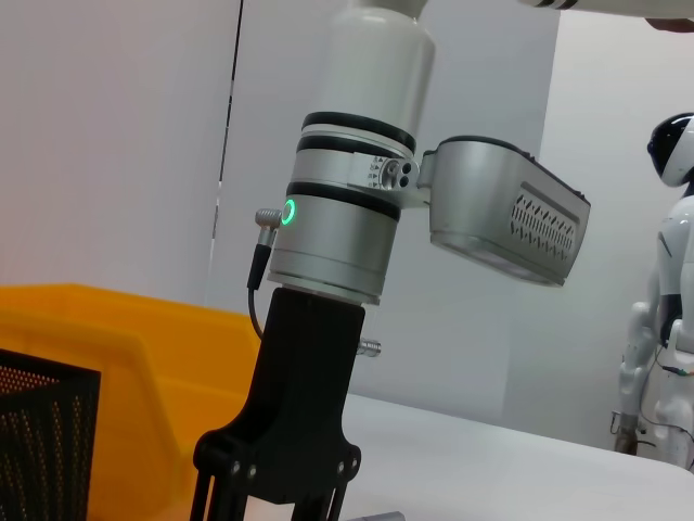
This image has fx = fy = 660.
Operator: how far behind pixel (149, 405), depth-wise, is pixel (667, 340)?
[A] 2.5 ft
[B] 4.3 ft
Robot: [B] 4.3 ft
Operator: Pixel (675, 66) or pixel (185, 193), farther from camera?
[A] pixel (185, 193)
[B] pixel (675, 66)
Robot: [B] pixel (675, 66)
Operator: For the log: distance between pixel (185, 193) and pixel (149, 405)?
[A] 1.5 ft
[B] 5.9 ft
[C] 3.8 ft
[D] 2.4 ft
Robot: [A] 1.5 ft
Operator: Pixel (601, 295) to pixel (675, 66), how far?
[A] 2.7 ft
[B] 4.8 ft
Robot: [A] 2.7 ft
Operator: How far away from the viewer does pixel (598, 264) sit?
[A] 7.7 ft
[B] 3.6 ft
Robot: [A] 7.7 ft
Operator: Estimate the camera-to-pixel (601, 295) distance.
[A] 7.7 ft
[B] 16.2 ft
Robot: [A] 7.7 ft
